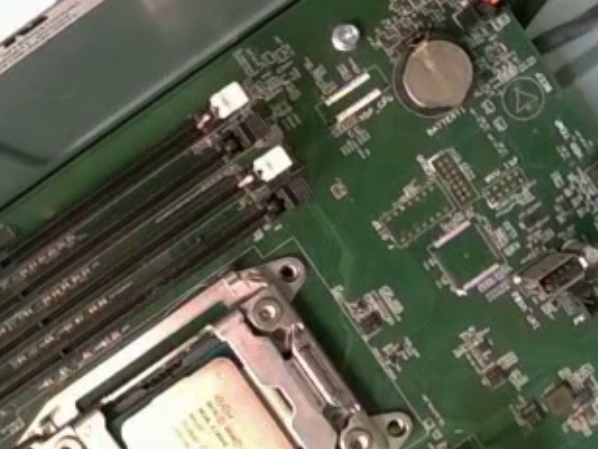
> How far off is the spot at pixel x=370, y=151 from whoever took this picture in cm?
22.8
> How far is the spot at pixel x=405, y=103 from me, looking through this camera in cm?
22.7
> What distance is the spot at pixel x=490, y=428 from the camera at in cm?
23.4
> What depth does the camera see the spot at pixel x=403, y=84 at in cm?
22.4
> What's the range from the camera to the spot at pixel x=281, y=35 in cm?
22.3
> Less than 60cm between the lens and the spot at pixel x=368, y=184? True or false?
true
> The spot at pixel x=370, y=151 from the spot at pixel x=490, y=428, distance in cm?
9.0
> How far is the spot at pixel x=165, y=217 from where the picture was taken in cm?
21.7
